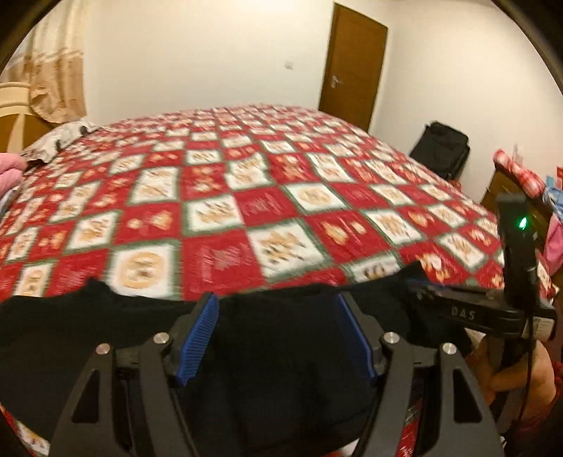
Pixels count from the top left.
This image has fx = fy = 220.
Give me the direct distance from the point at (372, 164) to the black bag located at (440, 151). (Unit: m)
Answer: 1.834m
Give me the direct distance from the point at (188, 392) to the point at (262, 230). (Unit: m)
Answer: 0.210m
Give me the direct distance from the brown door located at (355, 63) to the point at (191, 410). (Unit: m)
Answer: 3.012m
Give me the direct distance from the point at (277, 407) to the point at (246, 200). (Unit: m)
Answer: 0.287m
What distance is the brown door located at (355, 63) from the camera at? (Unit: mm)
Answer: 1817mm
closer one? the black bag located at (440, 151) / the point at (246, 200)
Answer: the point at (246, 200)
